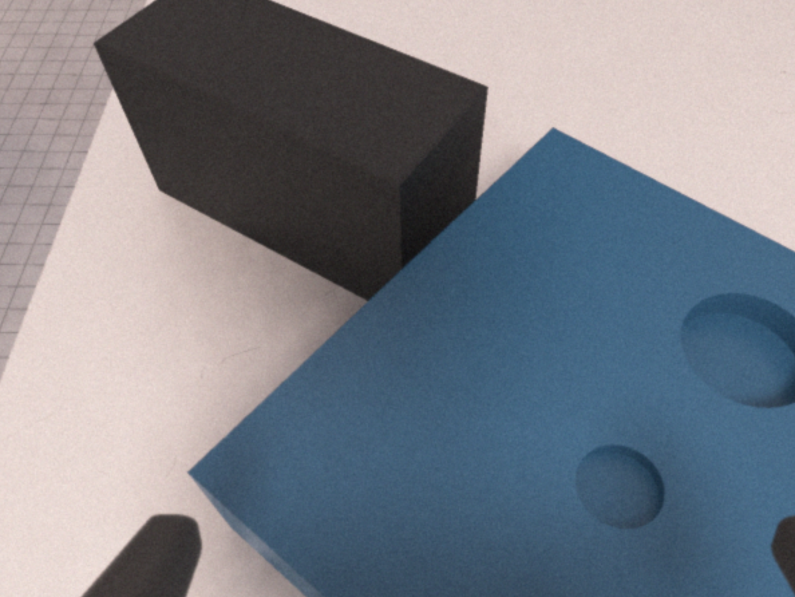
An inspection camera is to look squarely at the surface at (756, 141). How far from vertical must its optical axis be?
About 0 deg.
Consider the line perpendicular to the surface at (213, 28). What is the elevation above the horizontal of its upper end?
About 90 deg.
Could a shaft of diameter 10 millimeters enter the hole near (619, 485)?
Yes.
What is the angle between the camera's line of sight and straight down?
About 36 deg.
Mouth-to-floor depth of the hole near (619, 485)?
About 4 millimeters.
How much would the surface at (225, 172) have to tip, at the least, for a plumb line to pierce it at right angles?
About 90 deg.
